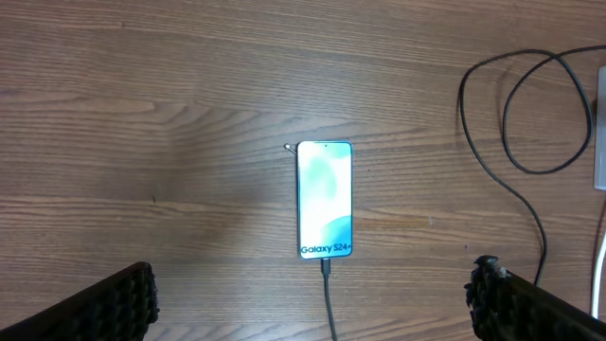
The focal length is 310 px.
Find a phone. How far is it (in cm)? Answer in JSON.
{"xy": [325, 170], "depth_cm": 41.3}
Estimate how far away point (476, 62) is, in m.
0.464
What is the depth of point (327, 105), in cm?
42.2
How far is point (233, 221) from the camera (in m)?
0.402
